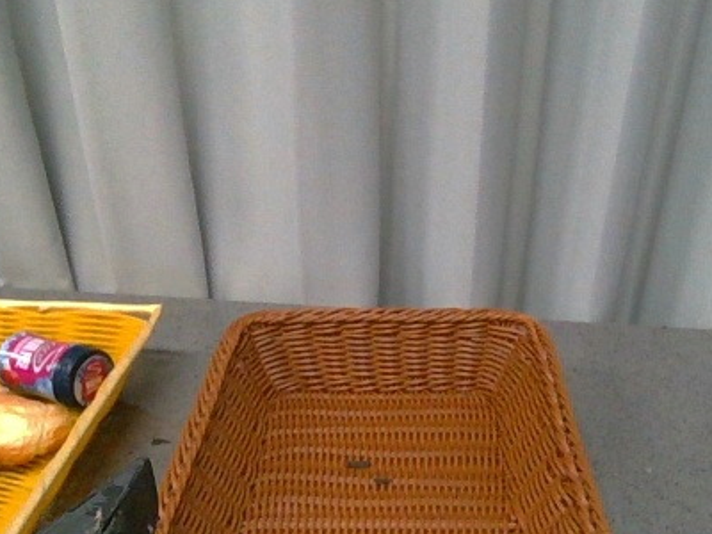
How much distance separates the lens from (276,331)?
1.840 feet

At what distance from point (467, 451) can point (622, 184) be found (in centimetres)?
29.2

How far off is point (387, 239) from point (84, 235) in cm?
30.4

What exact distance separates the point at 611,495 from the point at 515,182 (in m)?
0.311

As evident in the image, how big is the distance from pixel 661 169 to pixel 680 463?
0.286 m

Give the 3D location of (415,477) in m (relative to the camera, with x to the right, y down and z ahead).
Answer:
(0.041, 0.144, 0.474)

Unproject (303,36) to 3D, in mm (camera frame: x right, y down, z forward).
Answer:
(-41, -183, 579)

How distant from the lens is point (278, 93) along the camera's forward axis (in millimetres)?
616

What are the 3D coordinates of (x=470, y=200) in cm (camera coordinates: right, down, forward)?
(10.5, -6.0, 65.2)

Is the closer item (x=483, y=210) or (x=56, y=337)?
(x=56, y=337)

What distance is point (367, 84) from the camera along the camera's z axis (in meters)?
0.611

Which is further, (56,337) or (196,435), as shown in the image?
(56,337)

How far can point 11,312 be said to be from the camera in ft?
1.971

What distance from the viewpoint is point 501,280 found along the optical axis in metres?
0.716

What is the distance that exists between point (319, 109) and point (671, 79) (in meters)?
0.308

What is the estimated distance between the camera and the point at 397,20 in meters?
0.609

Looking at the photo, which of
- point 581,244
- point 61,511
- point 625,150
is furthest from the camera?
point 581,244

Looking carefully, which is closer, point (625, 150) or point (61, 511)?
point (61, 511)

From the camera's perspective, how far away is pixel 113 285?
0.744m

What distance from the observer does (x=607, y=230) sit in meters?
0.652

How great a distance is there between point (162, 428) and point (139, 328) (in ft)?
0.282

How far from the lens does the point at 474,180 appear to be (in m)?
0.641

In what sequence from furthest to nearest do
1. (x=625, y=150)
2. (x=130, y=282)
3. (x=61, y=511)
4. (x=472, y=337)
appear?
(x=130, y=282) → (x=625, y=150) → (x=472, y=337) → (x=61, y=511)
